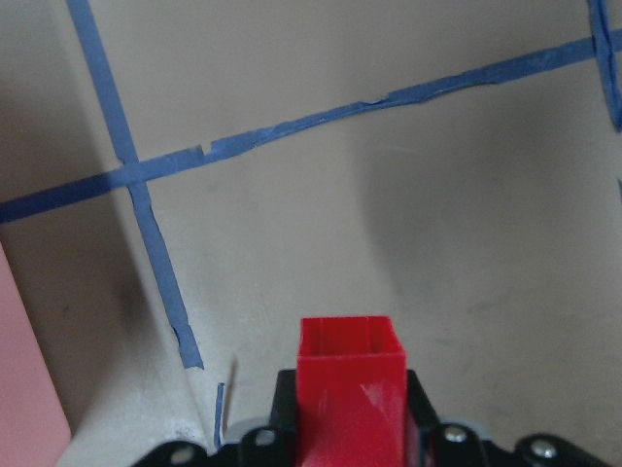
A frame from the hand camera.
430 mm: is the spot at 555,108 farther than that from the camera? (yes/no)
No.
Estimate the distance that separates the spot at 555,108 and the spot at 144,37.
201 mm.
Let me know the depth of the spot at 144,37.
214 mm.
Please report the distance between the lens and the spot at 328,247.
229 mm.
